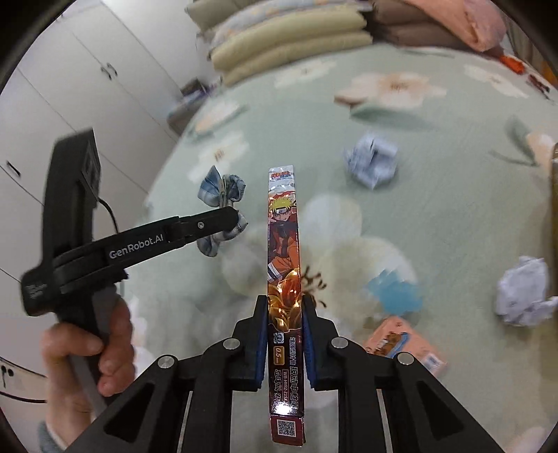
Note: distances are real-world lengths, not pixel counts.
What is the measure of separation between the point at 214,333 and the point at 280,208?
13.8 cm

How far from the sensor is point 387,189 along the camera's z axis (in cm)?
18.4

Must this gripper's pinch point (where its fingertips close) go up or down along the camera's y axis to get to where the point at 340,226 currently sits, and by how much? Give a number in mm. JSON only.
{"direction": "up", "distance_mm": 55}

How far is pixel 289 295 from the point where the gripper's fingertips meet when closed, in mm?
26

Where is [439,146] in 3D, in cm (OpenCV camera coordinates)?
(18.4, -11.7, 17.8)

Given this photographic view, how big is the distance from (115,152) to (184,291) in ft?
3.51

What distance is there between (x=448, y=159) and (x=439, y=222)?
0.09m

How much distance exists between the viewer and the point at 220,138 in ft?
1.28

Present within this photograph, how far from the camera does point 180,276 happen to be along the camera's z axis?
0.25 meters

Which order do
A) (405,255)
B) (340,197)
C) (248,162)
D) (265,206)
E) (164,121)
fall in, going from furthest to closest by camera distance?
(164,121) → (248,162) → (265,206) → (340,197) → (405,255)

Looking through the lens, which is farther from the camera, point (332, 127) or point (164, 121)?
point (164, 121)

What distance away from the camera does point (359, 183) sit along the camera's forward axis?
20.0 centimetres

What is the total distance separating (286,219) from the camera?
125 millimetres

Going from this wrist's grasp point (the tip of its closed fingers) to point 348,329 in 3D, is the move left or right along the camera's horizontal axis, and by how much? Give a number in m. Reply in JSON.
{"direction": "right", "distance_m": 0.049}

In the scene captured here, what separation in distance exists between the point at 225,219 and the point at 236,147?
240 mm

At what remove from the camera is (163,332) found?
218mm

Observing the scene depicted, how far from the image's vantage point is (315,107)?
310mm

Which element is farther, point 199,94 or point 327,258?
point 199,94

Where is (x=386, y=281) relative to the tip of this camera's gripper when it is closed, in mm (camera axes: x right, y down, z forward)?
(80, -10, 20)

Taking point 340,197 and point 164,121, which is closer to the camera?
point 340,197

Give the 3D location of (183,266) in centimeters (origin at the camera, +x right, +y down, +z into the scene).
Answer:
(-12.3, 2.5, 25.1)

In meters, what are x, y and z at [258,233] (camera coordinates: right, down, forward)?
(-0.023, -0.013, 0.224)

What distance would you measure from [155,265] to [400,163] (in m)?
0.35

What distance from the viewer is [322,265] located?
7.02 inches

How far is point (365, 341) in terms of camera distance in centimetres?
13.6

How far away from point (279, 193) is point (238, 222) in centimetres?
4.9

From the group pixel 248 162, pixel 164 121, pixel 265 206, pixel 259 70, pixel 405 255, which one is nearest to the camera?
pixel 405 255
